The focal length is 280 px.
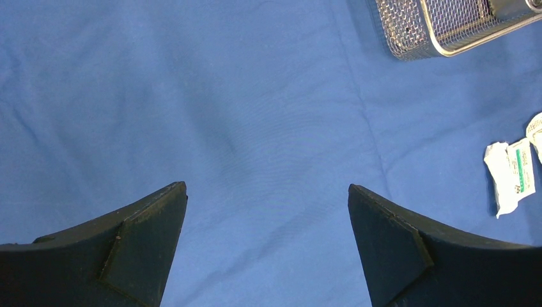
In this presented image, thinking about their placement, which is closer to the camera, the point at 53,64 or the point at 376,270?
the point at 376,270

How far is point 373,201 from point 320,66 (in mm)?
226

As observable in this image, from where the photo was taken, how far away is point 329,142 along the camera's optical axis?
319mm

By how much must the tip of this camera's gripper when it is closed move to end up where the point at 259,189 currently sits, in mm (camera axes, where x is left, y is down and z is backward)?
(10, 19, -148)

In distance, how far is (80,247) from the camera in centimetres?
6.7

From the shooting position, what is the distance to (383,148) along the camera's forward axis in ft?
1.124

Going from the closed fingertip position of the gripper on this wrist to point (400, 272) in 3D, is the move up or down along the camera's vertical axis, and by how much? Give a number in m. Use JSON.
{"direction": "down", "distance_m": 0.021}

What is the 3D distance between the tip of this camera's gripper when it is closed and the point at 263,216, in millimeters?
159

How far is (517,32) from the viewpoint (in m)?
0.399

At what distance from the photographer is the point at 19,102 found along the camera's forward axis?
0.739ft

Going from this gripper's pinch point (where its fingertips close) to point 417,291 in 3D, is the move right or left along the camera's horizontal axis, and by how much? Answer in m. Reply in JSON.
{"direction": "right", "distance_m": 0.045}

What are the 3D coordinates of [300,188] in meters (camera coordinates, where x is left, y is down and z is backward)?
(-0.033, 0.038, -0.312)

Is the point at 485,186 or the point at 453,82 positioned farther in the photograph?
the point at 485,186

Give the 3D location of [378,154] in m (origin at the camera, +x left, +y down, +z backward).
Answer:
(-0.133, -0.001, -0.341)

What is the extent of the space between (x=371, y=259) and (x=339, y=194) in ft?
0.710

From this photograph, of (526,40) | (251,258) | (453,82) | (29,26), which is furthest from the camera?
(526,40)

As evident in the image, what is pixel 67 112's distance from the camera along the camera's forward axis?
9.31 inches

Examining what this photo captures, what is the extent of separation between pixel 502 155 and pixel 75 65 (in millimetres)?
547

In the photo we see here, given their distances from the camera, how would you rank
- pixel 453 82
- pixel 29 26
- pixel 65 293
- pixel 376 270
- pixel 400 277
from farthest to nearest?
pixel 453 82
pixel 29 26
pixel 376 270
pixel 400 277
pixel 65 293

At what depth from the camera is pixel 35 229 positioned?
0.236 m

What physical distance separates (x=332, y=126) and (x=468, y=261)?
0.266 m

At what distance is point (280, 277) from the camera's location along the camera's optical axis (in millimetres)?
313

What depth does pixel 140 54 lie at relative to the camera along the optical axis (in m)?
0.251

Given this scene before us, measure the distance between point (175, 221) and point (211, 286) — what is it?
7.44 inches

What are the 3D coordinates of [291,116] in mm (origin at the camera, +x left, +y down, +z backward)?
(-22, -42, -302)

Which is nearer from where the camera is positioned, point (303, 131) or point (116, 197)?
point (116, 197)

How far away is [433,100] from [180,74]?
31.6cm
